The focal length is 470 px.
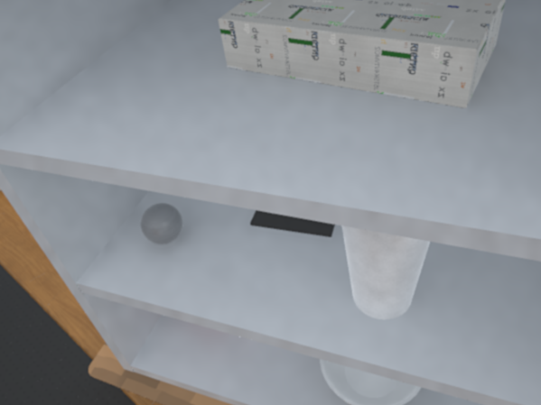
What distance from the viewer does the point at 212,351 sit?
1.784 ft

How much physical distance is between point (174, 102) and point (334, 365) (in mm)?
323

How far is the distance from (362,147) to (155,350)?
0.39 metres

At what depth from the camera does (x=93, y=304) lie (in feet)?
1.52

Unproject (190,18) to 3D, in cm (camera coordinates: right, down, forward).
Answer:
(-7.8, -17.9, 45.6)

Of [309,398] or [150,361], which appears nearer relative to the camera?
[309,398]

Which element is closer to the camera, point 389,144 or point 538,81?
point 389,144

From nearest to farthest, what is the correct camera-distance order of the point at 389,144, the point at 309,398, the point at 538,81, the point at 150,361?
the point at 389,144, the point at 538,81, the point at 309,398, the point at 150,361

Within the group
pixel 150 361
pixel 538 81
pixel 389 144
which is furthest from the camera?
pixel 150 361

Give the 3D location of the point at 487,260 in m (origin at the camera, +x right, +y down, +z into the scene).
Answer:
(0.184, 0.049, 0.399)

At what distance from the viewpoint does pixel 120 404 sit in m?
1.25

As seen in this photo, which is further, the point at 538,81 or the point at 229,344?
the point at 229,344

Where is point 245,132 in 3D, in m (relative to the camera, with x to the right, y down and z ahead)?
(-0.016, -0.046, 0.305)

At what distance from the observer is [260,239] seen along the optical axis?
448 millimetres

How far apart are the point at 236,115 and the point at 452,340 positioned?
22.9 cm

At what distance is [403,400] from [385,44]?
1.101 feet

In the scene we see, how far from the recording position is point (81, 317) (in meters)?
0.62

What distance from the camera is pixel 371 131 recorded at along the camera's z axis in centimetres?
28.9

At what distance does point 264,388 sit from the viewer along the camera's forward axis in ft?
1.66

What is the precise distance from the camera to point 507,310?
363 millimetres

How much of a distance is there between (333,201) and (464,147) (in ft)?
0.28

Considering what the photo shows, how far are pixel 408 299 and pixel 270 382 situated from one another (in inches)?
8.58

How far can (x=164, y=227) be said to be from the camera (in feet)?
1.42
